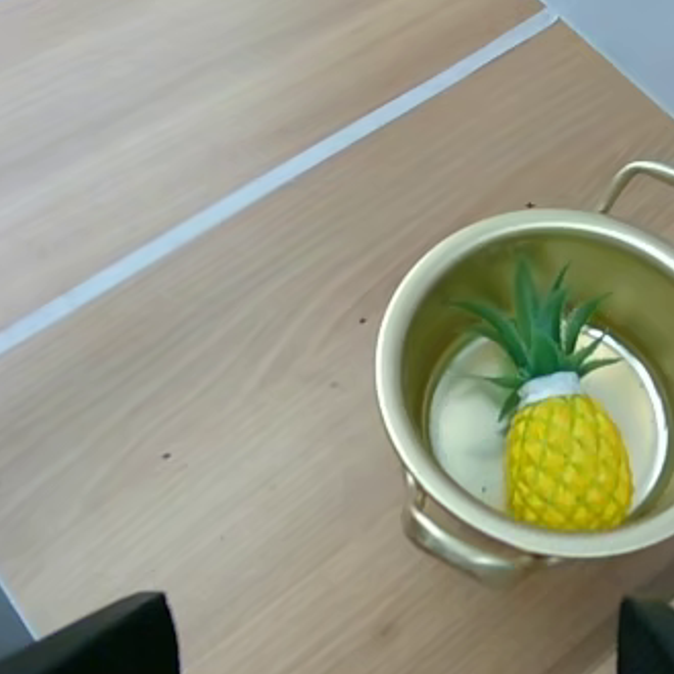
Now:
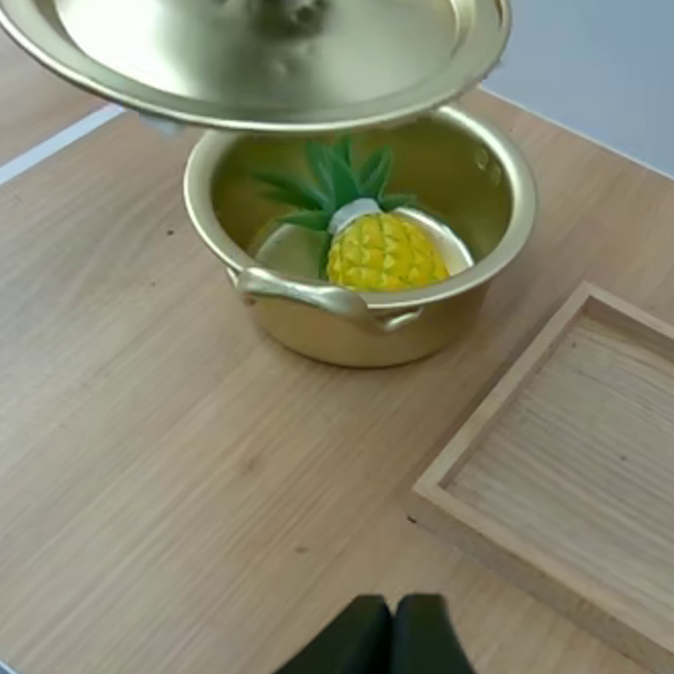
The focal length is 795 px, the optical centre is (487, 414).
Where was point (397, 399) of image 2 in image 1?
[544, 586]
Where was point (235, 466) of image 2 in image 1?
[370, 628]
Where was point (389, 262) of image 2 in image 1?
[569, 474]
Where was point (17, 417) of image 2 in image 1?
[184, 519]
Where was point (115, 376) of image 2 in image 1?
[279, 492]
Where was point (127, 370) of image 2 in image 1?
[291, 487]
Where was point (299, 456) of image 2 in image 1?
[432, 631]
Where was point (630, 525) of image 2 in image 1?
out of view
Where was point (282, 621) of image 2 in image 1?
out of view
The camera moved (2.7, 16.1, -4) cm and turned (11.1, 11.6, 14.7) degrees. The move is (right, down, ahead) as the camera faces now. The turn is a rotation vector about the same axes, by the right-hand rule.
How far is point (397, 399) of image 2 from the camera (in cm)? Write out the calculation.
Same point in image 1: (544, 586)
Lens distortion: small
Without the rotation = (544, 586) rotated by (-11.1, -11.6, -14.7) degrees = (448, 755)
Parallax in y = 755 - 399 = 356 px
Pixels from centre = 755 - 414 = 341 px
Depth = (focal length * move down - pixels from centre * move ahead) / parallax = (795 * 16.1 - 341 * (-4)) / 356 = (12799.5 - (-1364)) / 356 = 14163.5 / 356 = 39.8 cm
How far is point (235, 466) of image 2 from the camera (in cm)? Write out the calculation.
Same point in image 1: (370, 628)
Lens distortion: small
Without the rotation = (370, 628) rotated by (-11.1, -11.6, -14.7) degrees = (271, 867)
Parallax in y = 867 - 466 = 401 px
Pixels from centre = 867 - 414 = 453 px
Depth = (focal length * move down - pixels from centre * move ahead) / parallax = (795 * 16.1 - 453 * (-4)) / 401 = (12799.5 - (-1812)) / 401 = 14611.5 / 401 = 36.4 cm
